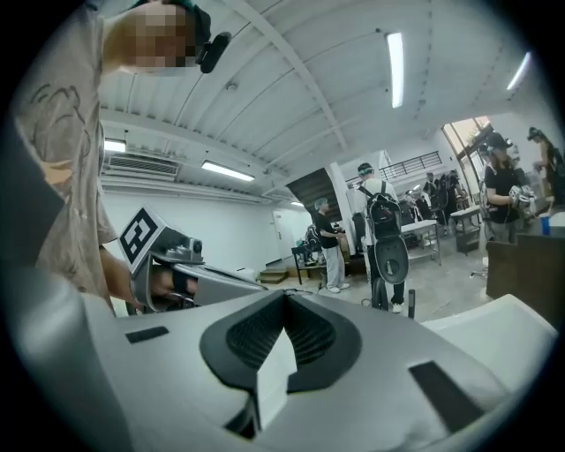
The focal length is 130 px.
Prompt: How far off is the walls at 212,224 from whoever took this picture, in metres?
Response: 3.03 m

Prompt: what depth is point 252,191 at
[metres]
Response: 3.51 m

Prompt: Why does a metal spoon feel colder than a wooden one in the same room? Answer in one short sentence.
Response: Metal conducts heat away from your hand faster than wood does.

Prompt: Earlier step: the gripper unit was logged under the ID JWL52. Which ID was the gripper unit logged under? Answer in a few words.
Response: JWL52

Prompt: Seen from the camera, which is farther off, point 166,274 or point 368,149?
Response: Point 368,149

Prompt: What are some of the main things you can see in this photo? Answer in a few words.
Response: Gripper, people, backpack, tables, ceiling lights

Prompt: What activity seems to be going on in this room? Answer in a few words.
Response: People working with hand-held grippers

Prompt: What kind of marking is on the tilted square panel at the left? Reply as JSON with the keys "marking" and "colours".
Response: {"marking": "blocky square fiducial-style pattern", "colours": ["black", "white"]}

